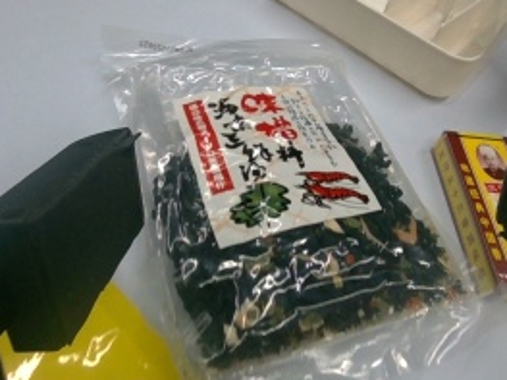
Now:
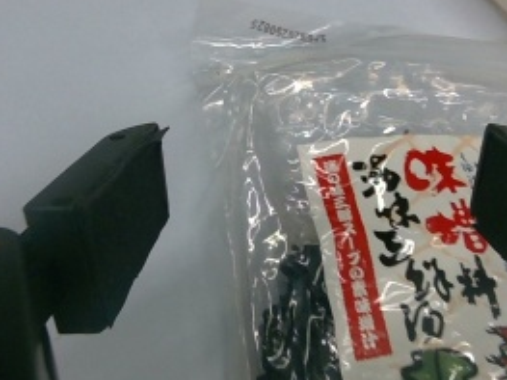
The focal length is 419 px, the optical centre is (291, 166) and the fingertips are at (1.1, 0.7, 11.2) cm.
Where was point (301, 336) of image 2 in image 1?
[177, 187]
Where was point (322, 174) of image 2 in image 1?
[188, 111]
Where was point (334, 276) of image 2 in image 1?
[196, 156]
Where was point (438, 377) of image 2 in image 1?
[262, 194]
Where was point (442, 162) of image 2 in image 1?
[267, 99]
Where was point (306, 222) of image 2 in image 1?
[179, 136]
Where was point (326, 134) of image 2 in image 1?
[190, 93]
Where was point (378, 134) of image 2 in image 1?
[225, 89]
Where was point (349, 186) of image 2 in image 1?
[205, 114]
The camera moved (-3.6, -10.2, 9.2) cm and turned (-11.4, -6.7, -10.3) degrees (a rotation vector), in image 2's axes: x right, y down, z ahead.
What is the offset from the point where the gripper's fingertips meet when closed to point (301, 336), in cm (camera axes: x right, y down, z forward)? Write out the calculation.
Same point in image 1: (177, 187)
Lens distortion: small
Corrected for the turn = (177, 187) rotated by (11.4, 6.7, 10.3) degrees = (232, 88)
Shift in y = 88 − 336 = -248 px
Pixels from centre = 88 − 166 = -78 px
Depth = (focal length × move down − pixels from centre × move ahead) ÷ shift = (419 × (-10.2) − (-78) × 9.2) ÷ (-248) = (-4273.8 − (-717.6)) ÷ (-248) = -3556.2 ÷ (-248) = 14.3 cm
Right of the camera = (x − centre x) × depth ÷ focal length = (301 − 291) × 14.3 ÷ 419 = 0.3 cm
Down from the camera = (y − centre y) × depth ÷ focal length = (336 − 166) × 14.3 ÷ 419 = 5.8 cm
Offset = (right, down, depth) − fingertips = (0.3, 5.8, 14.3) − (1.1, 0.7, 11.2) = (-0.8, 5.1, 3.1) cm
Would the fingertips close on that exact spot? no
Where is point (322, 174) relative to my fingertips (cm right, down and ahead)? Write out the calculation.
Same point in image 1: (188, 111)
Lens distortion: small
Corrected for the turn = (188, 111) rotated by (11.4, 6.7, 10.3) degrees = (254, 11)
Shift in y = 11 − 174 = -163 px
Pixels from centre = 11 − 166 = -155 px
Depth = (focal length × move down − pixels from centre × move ahead) ÷ shift = (419 × (-10.2) − (-155) × 9.2) ÷ (-163) = (-4273.8 − (-1426)) ÷ (-163) = -2847.8 ÷ (-163) = 17.5 cm
Right of the camera = (x − centre x) × depth ÷ focal length = (322 − 291) × 17.5 ÷ 419 = 1.3 cm
Down from the camera = (y − centre y) × depth ÷ focal length = (174 − 166) × 17.5 ÷ 419 = 0.3 cm
Offset = (right, down, depth) − fingertips = (1.3, 0.3, 17.5) − (1.1, 0.7, 11.2) = (0.2, -0.4, 6.3) cm
Would the fingertips close on that exact spot? no
